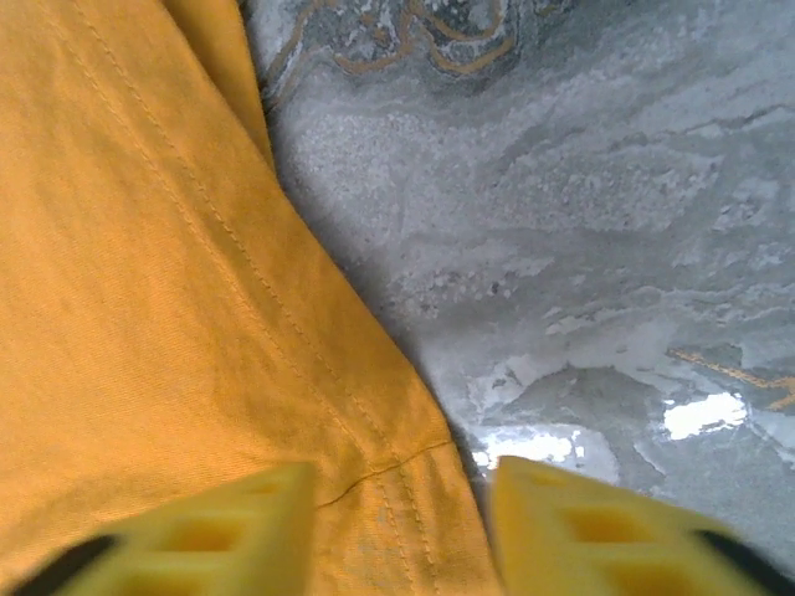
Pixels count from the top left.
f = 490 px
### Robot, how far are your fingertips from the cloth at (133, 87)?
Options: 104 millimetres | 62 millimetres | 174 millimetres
104 millimetres

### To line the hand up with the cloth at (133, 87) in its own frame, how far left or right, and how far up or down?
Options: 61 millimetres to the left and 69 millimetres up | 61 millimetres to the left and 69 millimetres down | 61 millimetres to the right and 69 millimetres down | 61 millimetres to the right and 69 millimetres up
61 millimetres to the left and 69 millimetres up

